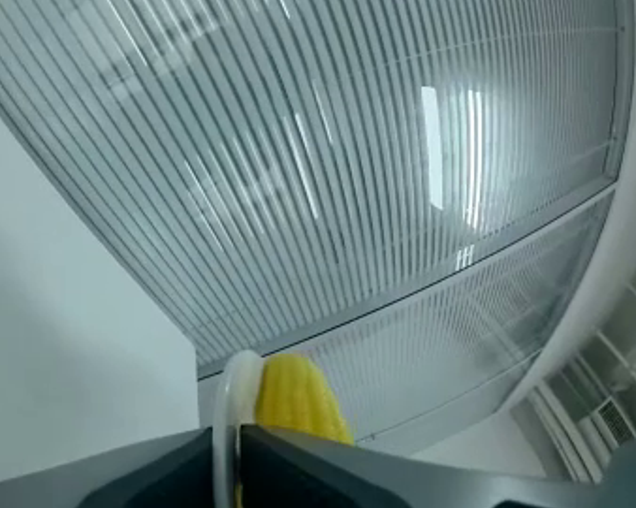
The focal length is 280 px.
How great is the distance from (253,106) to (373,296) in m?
0.534

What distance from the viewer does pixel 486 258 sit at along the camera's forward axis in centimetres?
83.3

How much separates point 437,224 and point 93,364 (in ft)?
2.437

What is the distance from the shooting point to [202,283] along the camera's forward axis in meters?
0.556

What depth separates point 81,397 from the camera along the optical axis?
8.86 inches

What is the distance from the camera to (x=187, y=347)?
0.560 m

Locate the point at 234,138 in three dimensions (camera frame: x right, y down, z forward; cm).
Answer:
(-12.6, -19.0, 43.4)

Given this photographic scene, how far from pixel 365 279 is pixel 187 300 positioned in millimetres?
427

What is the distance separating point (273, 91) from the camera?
419mm

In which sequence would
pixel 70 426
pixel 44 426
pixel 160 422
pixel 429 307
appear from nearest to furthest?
1. pixel 44 426
2. pixel 70 426
3. pixel 160 422
4. pixel 429 307

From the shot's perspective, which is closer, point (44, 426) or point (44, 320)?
point (44, 426)

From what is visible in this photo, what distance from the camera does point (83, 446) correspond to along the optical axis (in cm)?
19.3

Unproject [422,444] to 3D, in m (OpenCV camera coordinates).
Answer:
(0.915, 1.466, 2.008)

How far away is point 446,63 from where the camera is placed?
19.46 inches

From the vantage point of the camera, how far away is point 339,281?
68.8 centimetres

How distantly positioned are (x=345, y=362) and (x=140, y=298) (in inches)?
25.28

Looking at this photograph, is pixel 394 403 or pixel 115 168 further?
pixel 394 403
